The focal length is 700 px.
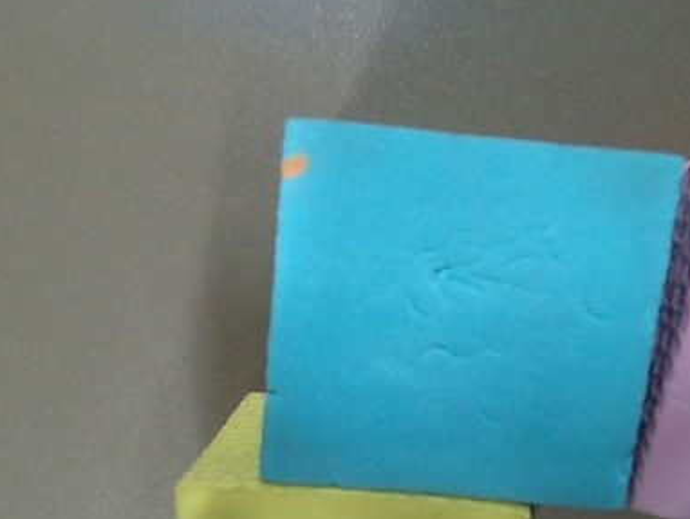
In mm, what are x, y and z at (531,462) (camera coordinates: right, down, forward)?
(29, 32, 106)

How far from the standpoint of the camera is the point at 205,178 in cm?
17.0

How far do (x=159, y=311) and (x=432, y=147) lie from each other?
0.314 ft

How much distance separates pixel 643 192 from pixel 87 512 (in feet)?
0.51

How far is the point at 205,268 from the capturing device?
0.564ft

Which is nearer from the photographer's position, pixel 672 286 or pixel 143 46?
pixel 672 286

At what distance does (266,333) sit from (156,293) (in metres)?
0.03

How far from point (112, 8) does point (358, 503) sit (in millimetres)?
125

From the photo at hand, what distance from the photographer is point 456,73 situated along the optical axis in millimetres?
164

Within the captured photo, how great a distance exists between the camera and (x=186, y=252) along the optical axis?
17.2 centimetres

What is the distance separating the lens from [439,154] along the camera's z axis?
10.3cm

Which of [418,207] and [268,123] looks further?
[268,123]

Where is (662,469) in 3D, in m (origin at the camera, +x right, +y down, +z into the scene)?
(0.050, 0.033, 0.104)

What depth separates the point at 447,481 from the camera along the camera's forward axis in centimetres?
10.6

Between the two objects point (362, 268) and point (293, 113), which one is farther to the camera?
point (293, 113)

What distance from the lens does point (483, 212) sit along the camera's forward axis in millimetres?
103

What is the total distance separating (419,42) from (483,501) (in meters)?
0.10

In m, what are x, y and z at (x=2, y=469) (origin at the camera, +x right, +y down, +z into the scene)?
(-0.087, 0.054, 0.180)

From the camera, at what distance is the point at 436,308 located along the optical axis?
0.10 metres

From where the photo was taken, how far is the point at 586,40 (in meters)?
0.16

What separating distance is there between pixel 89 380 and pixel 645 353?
0.13 m
